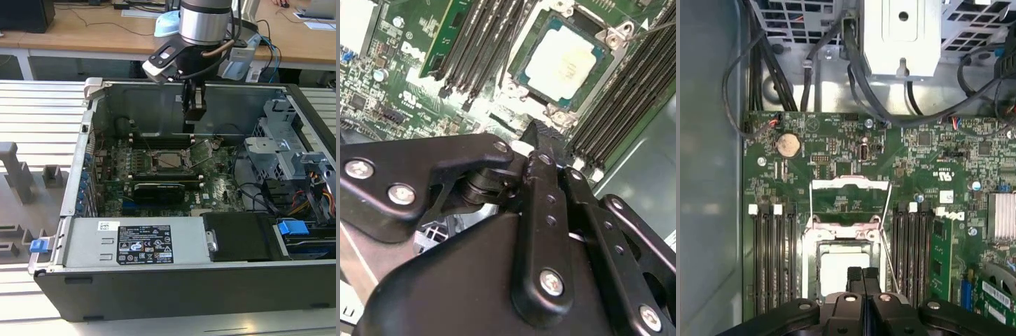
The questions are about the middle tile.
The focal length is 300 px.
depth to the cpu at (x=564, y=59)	9 inches
